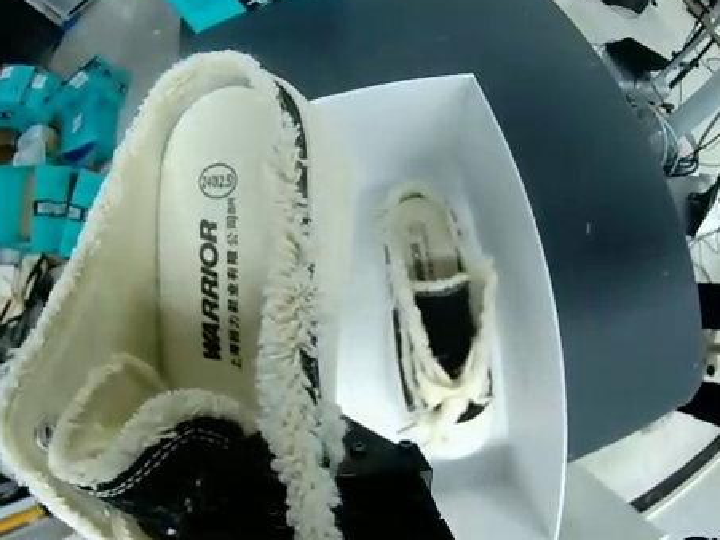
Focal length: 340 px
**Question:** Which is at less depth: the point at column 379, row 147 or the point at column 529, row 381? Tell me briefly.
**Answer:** The point at column 529, row 381 is nearer.

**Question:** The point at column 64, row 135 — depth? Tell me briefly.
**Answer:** About 113 cm from the camera.

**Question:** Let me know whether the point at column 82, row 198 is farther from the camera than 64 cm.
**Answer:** Yes

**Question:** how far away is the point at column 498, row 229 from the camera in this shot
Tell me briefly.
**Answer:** Estimated at 28 cm.

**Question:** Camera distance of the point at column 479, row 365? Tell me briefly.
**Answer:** I'd estimate 25 cm.

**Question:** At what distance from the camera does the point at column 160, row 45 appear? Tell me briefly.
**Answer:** The depth is 146 cm.

